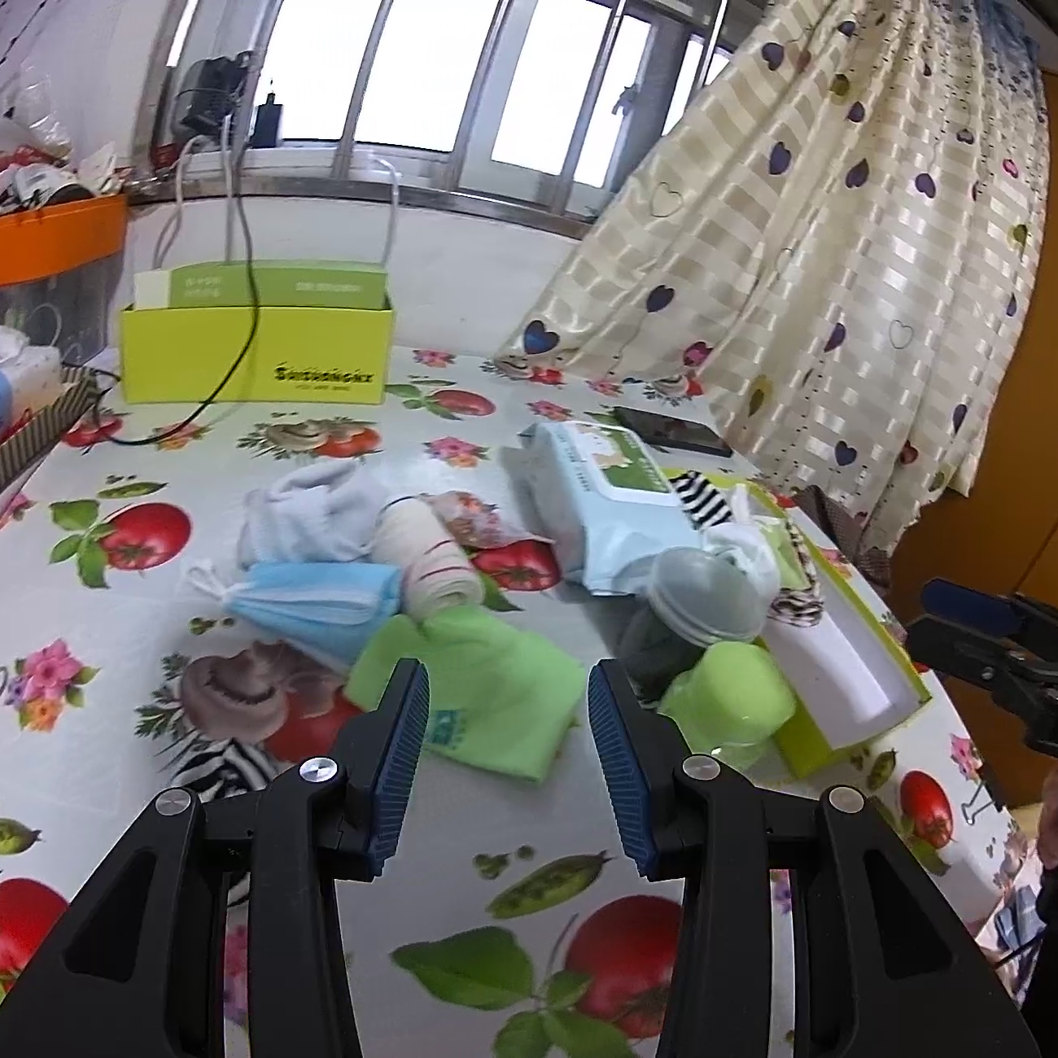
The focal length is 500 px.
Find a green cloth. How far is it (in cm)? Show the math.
Pixel: (504, 692)
Endpoints: (372, 638), (566, 730)
Size in pixels = √((566 - 372)² + (730 - 638)²) = 215 px
True size ≈ 10.1 cm
Distance = focal length · true size / size in pixels = 500 · 10.1 / 215 = 23.5 cm
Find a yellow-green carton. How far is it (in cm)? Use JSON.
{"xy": [305, 354], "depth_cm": 41.4}
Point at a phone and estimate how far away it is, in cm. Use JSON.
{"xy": [662, 431], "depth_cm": 57.8}
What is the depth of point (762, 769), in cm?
23.3
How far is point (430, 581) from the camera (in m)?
0.236
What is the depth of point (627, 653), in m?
0.274
